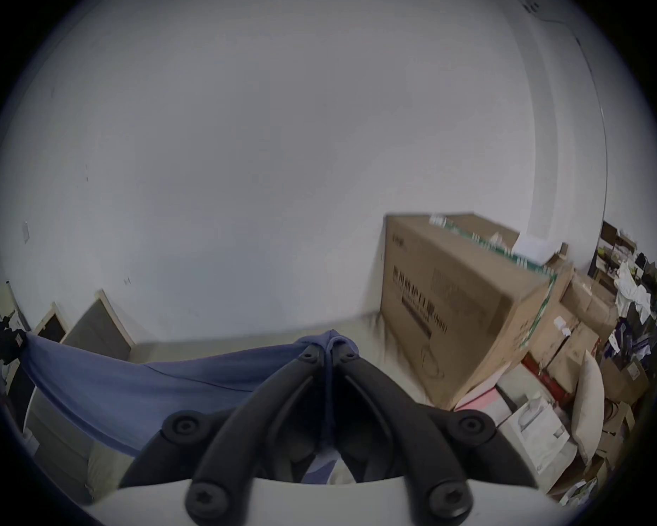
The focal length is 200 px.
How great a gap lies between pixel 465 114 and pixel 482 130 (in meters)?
0.147

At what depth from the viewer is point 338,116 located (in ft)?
1.901

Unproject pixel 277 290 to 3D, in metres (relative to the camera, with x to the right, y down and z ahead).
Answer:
(-0.217, 0.118, 0.831)

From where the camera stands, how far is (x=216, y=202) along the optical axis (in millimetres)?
625

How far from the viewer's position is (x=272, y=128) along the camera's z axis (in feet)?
1.835

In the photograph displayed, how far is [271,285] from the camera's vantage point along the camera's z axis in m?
0.815

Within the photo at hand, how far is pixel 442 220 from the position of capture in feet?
2.454

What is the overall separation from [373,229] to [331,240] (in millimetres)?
180

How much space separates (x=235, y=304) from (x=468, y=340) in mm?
865

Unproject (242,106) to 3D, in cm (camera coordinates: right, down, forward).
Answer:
(-28.7, -52.4, 49.8)

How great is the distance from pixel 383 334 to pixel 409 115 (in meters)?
0.949

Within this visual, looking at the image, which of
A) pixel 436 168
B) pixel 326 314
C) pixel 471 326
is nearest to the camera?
pixel 471 326

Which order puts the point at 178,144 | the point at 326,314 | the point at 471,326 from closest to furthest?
1. the point at 471,326
2. the point at 178,144
3. the point at 326,314

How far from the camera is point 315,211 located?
72.2 cm

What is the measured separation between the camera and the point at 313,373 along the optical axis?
81 mm

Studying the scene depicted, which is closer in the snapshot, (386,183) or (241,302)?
(386,183)

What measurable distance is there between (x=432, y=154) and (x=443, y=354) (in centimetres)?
76.7

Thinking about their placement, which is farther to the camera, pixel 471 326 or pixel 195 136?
pixel 195 136

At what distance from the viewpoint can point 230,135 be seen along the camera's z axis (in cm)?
53.7

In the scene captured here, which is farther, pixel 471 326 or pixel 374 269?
pixel 374 269

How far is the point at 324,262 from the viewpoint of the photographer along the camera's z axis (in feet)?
2.695

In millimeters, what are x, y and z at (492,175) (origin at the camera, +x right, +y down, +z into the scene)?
(909, -479, 794)

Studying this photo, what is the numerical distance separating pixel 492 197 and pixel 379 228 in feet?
2.489
